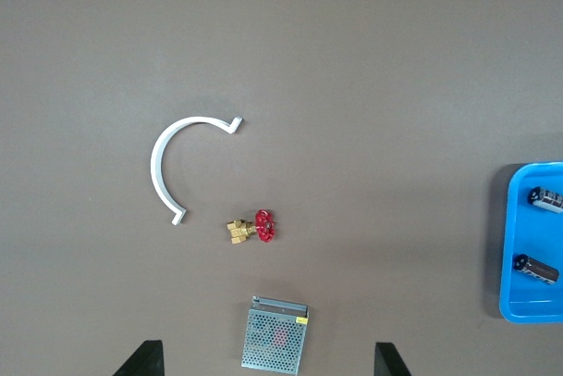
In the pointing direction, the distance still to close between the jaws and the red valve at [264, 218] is 16 in.
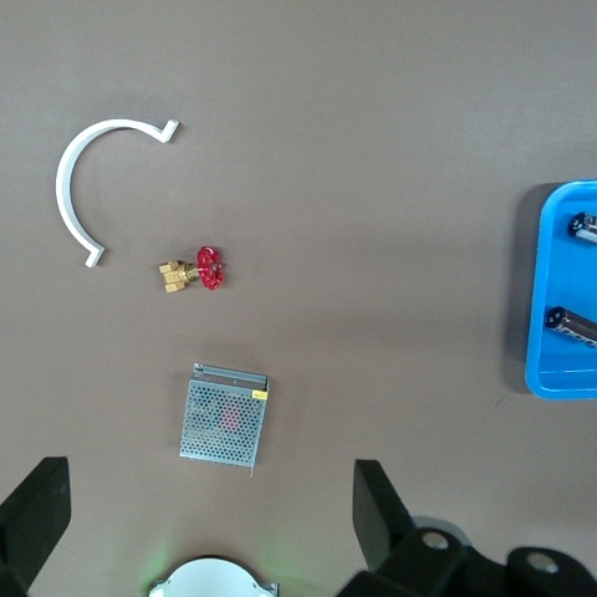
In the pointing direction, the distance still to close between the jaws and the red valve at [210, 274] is 16 in.
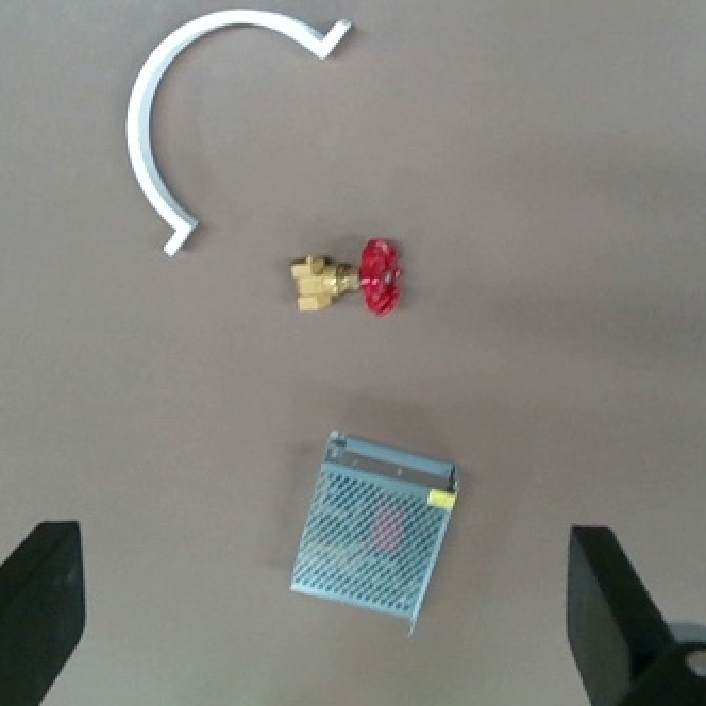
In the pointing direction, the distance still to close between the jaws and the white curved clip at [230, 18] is 16 in.
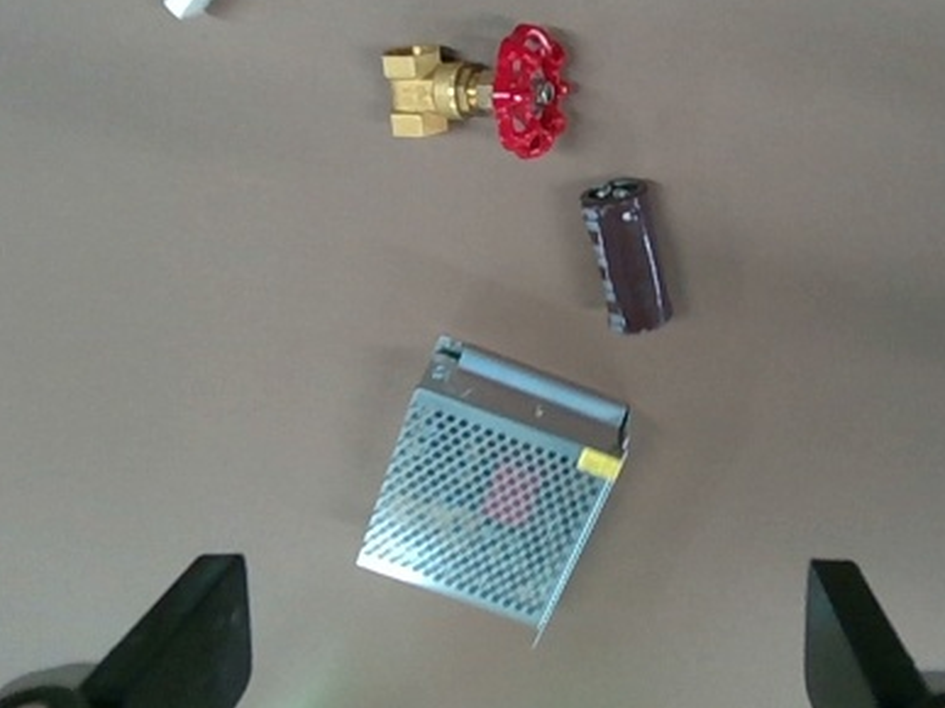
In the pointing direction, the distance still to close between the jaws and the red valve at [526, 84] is 8 in.
